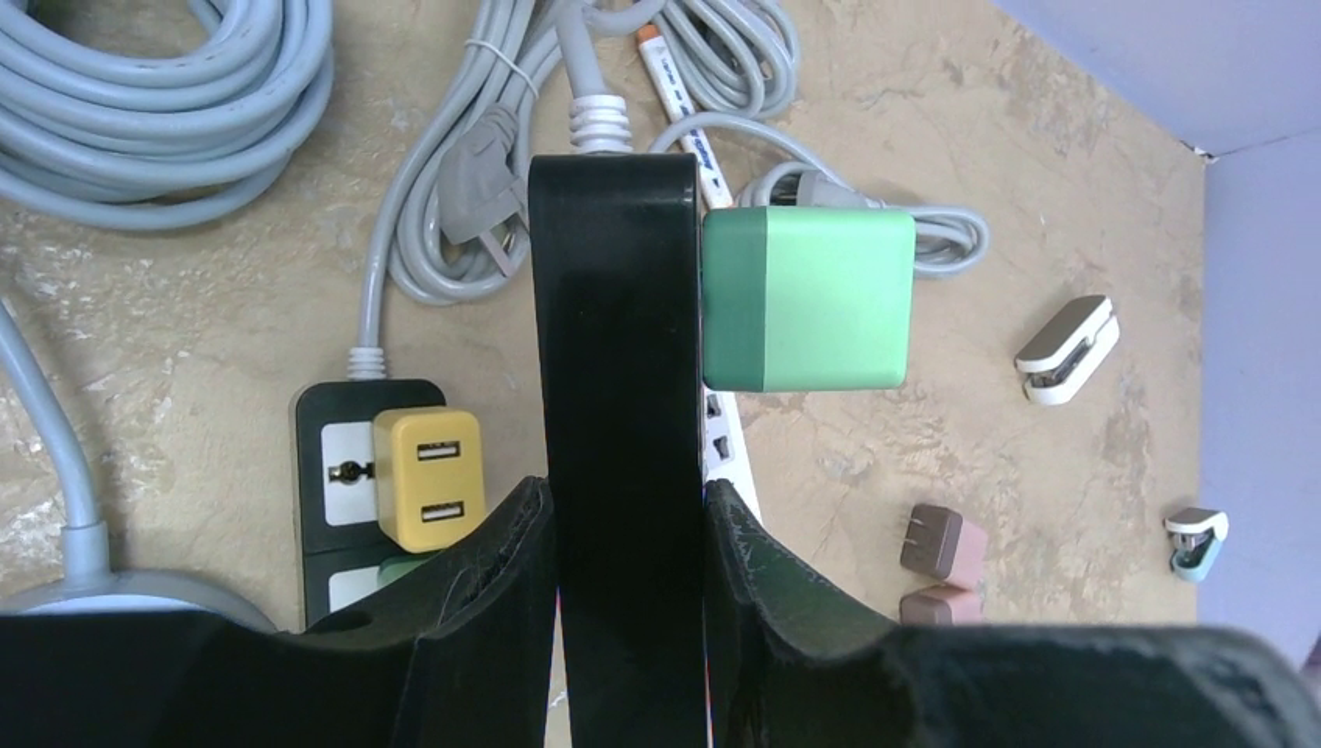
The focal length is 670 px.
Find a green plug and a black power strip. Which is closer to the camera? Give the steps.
Green plug: at (807, 299), depth ≈ 14.3 cm
Black power strip: at (614, 312), depth ≈ 12.3 cm
Comparison: 12.3 < 14.3
Closer to the camera: black power strip
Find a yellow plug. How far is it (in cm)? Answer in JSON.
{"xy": [426, 479], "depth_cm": 19.3}
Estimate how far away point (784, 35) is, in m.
0.338
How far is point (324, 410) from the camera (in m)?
0.220
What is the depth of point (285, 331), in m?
0.241
